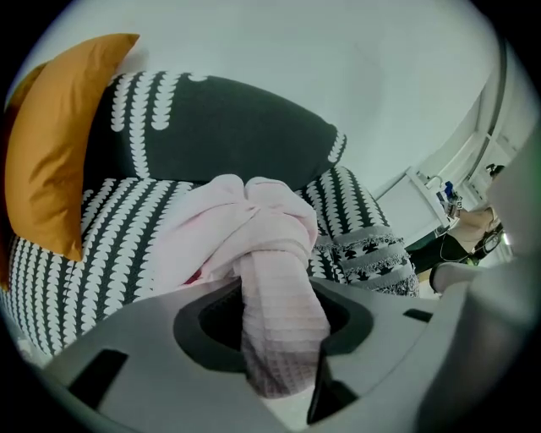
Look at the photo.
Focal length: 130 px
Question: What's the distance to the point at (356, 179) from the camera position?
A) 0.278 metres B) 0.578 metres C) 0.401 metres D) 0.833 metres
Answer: C)

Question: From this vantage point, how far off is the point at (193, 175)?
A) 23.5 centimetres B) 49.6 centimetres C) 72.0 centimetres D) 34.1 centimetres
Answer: D)

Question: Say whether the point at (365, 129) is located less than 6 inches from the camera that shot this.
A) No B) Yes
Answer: A)

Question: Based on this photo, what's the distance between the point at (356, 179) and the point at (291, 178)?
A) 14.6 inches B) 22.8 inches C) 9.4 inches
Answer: C)

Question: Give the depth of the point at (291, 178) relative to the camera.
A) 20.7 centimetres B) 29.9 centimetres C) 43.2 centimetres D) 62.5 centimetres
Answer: C)

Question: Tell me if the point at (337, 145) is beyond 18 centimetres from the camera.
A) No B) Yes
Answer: B)

